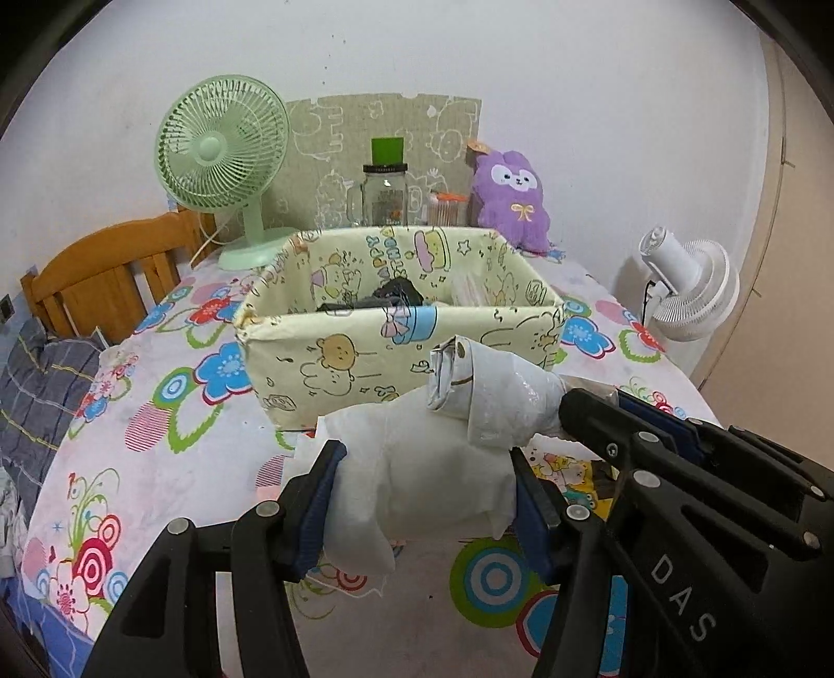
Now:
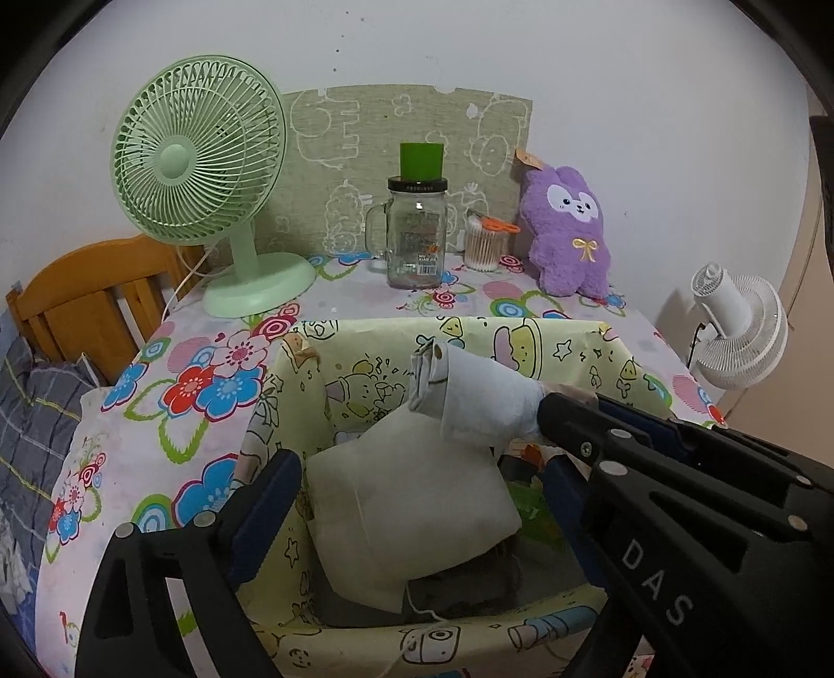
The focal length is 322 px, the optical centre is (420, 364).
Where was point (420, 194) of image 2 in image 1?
[387, 174]
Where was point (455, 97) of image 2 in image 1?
[417, 101]
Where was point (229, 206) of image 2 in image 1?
[247, 183]
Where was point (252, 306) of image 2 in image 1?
[259, 261]
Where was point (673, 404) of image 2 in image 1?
[591, 315]
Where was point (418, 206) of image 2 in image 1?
[386, 184]
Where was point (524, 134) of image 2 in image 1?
[474, 127]
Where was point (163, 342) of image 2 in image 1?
[186, 289]
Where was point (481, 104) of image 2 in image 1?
[438, 105]
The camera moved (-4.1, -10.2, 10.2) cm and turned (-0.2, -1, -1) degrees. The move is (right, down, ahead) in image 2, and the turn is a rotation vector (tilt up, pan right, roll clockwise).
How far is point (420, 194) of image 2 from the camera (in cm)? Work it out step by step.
Same point in image 1: (387, 174)
Lens distortion: too large to triangulate
Depth by eye: about 33.3 cm
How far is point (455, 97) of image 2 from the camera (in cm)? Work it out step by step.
Same point in image 1: (417, 101)
Lens distortion: too large to triangulate
Depth by eye: about 35.4 cm
